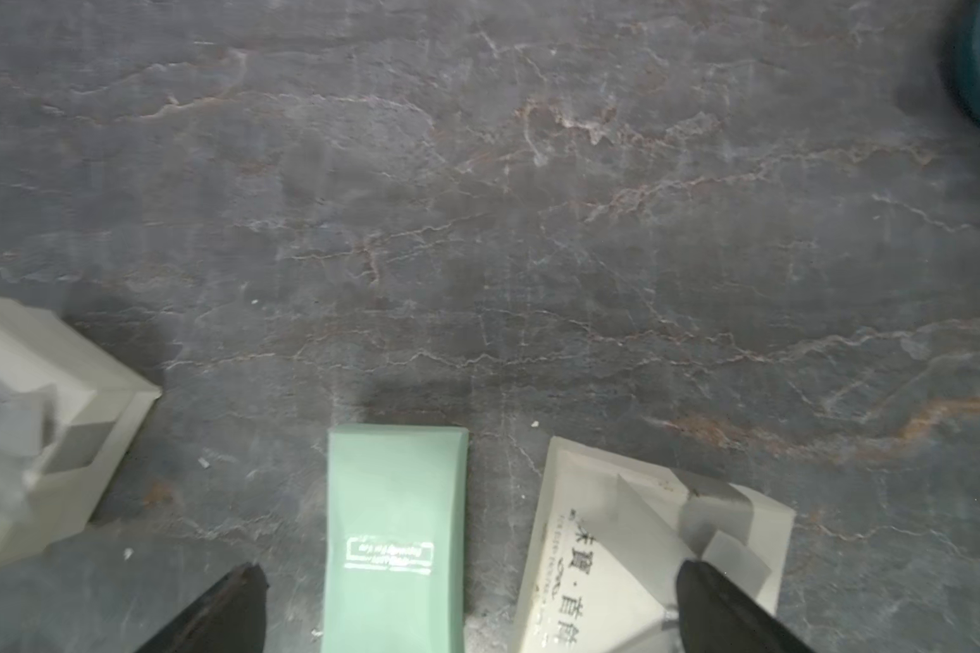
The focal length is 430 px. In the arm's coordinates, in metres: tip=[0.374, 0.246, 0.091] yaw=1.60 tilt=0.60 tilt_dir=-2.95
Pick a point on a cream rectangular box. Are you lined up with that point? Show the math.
Cream rectangular box: pixel (576, 557)
Spot straight below the gripper: (498, 501)
Gap right in the image ≈ 0.027 m
Gap up in the image ≈ -0.008 m
Image right, in the arm's axes = (cos(yaw), sin(yaw)) = (cos(1.60), sin(1.60)) = (-0.029, 1.000)
Image up, in the arm's axes = (-sin(yaw), cos(yaw)) = (-1.000, -0.029)
Move = gap right × image right + gap up × image up = 0.027 × (-0.029, 1.000) + (-0.008) × (-1.000, -0.029) = (0.007, 0.027) m
New position = tip + move = (0.374, 0.246) + (0.007, 0.027) = (0.381, 0.273) m
Length of the move = √(0.007² + 0.027²) = 0.028 m
Lined up (within 0.02 m)? 0.028 ≥ 0.02, so no
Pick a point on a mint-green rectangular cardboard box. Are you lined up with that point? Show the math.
Mint-green rectangular cardboard box: pixel (395, 550)
Spot straight below the gripper: (498, 501)
Gap right in the image ≈ -0.035 m
Gap up in the image ≈ -0.011 m
Image right, in the arm's axes = (cos(yaw), sin(yaw)) = (cos(1.60), sin(1.60)) = (-0.029, 1.000)
Image up, in the arm's axes = (-sin(yaw), cos(yaw)) = (-1.000, -0.029)
Move = gap right × image right + gap up × image up = -0.035 × (-0.029, 1.000) + (-0.011) × (-1.000, -0.029) = (0.012, -0.035) m
New position = tip + move = (0.374, 0.246) + (0.012, -0.035) = (0.386, 0.211) m
Length of the move = √(0.012² + (-0.035)²) = 0.037 m
Lined up (within 0.02 m)? 0.037 ≥ 0.02, so no
